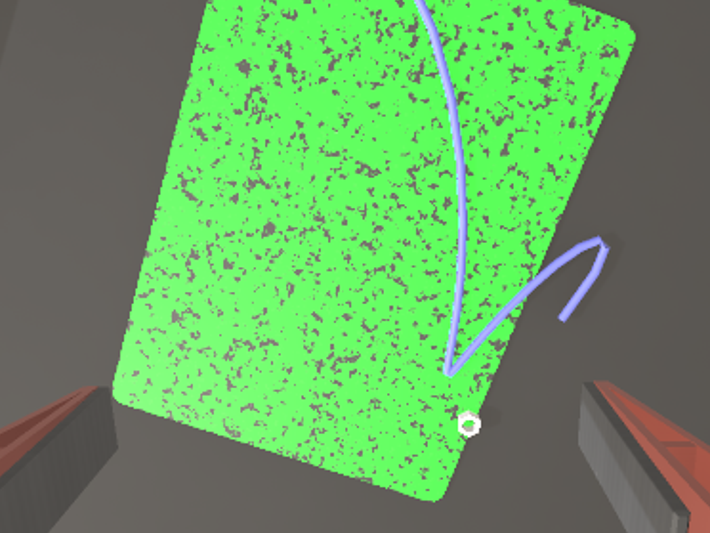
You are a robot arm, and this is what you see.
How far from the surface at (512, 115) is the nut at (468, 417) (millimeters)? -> 179 millimeters.
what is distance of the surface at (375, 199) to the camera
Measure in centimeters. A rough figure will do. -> 35 centimeters.
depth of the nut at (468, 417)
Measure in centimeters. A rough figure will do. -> 37 centimeters.
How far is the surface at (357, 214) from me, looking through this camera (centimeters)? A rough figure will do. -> 36 centimeters.
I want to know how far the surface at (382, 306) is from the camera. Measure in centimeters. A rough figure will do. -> 37 centimeters.
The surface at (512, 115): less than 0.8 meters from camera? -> Yes.
